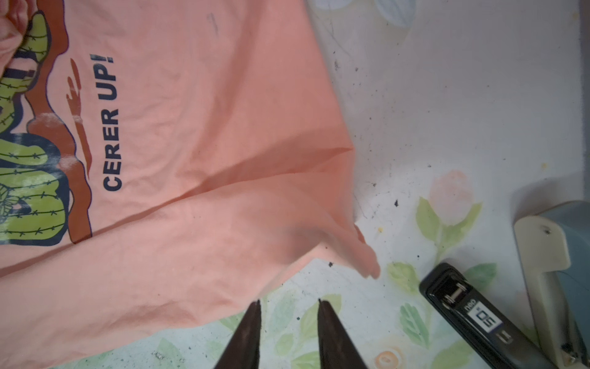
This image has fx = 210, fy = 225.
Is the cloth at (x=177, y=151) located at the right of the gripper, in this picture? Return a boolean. false
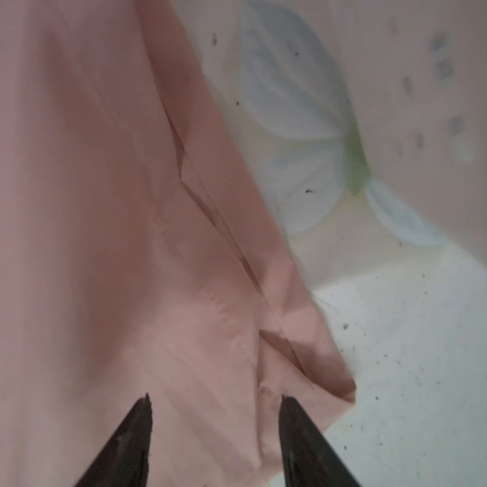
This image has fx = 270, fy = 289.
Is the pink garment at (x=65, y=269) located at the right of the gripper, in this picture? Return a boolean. false
